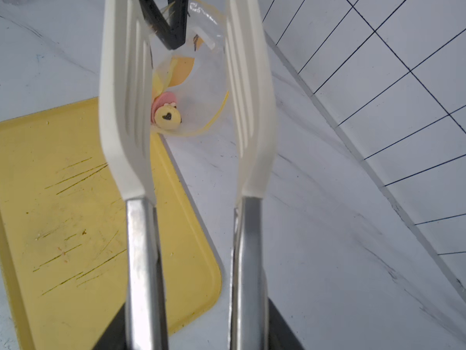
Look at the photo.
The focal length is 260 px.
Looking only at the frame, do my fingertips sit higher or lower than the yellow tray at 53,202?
In the frame, the fingertips appear lower than the yellow tray at 53,202.
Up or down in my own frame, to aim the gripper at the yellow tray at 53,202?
It's down in the gripper's frame.
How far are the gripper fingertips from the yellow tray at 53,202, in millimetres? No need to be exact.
The yellow tray at 53,202 is 289 mm away.
